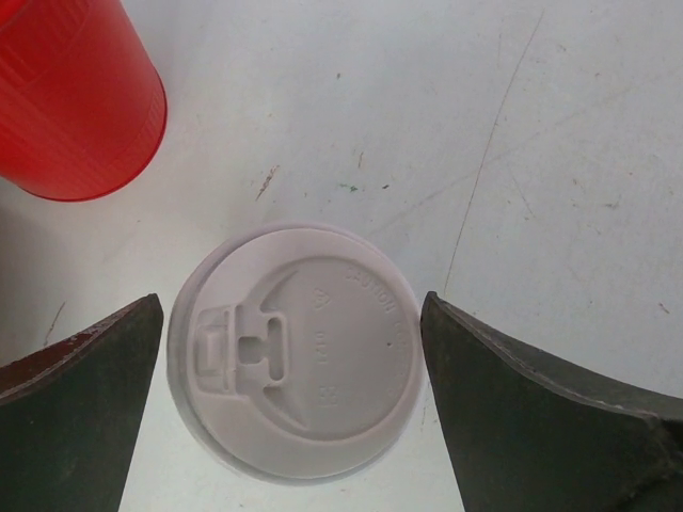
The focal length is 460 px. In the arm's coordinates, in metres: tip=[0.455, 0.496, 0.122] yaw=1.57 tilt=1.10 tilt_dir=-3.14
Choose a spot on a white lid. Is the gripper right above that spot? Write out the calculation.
White lid: pixel (295, 349)
Going straight down, the gripper lands at: (289, 308)
Error right in the picture ~ 0.002 m
Error up in the picture ~ -0.013 m
Picture right, in the arm's axes = (cos(yaw), sin(yaw)) = (cos(1.57), sin(1.57)) = (0.001, 1.000)
Picture up, in the arm's axes = (-sin(yaw), cos(yaw)) = (-1.000, 0.001)
Move = error right * picture right + error up * picture up = 0.002 * (0.001, 1.000) + (-0.013) * (-1.000, 0.001) = (0.013, 0.002) m
Target = tip + move = (0.455, 0.496) + (0.013, 0.002) = (0.468, 0.498) m
Length of the move = sqrt(0.013**2 + 0.002**2) = 0.013 m
Lined up (within 0.02 m)? 0.013 < 0.02, so yes
